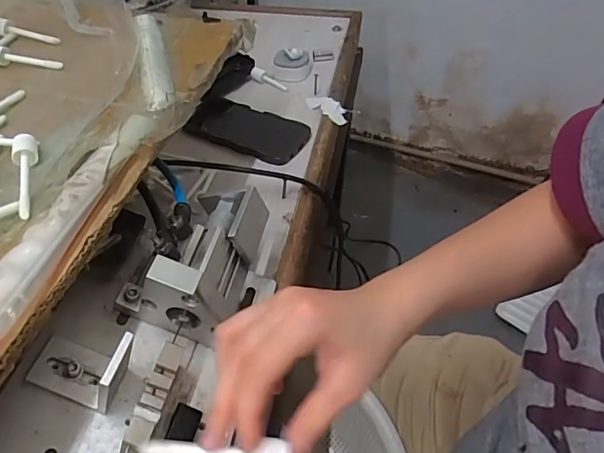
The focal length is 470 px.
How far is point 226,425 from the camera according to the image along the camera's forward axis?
10.38 inches

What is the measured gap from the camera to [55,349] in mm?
333

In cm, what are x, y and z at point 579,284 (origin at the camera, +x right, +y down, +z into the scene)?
(14.9, 3.0, 27.7)

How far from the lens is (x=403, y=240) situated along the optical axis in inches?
60.20

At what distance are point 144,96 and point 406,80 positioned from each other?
1307 mm

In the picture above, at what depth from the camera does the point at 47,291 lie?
0.888 ft

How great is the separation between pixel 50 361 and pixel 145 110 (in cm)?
20.8

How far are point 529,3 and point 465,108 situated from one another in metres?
0.32

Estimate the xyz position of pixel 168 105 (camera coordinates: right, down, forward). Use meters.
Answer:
(-0.115, -0.104, 0.388)

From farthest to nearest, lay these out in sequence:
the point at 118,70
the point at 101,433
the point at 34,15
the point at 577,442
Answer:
1. the point at 34,15
2. the point at 118,70
3. the point at 101,433
4. the point at 577,442

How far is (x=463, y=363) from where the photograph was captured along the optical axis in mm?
549

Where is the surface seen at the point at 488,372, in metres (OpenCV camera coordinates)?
(0.192, 0.151, 0.533)

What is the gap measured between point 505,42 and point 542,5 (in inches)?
4.43

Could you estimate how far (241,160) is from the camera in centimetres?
60.0

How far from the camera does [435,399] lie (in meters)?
0.53

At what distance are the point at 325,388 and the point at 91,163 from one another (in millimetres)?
221

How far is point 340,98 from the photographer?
0.69 m

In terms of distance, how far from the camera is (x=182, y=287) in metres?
0.33

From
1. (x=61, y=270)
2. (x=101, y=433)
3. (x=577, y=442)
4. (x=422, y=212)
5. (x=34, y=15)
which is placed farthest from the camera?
(x=422, y=212)

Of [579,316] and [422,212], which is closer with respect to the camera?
[579,316]

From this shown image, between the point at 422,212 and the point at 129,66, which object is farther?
the point at 422,212

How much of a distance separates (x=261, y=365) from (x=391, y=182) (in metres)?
1.46

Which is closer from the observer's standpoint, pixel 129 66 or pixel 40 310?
pixel 40 310
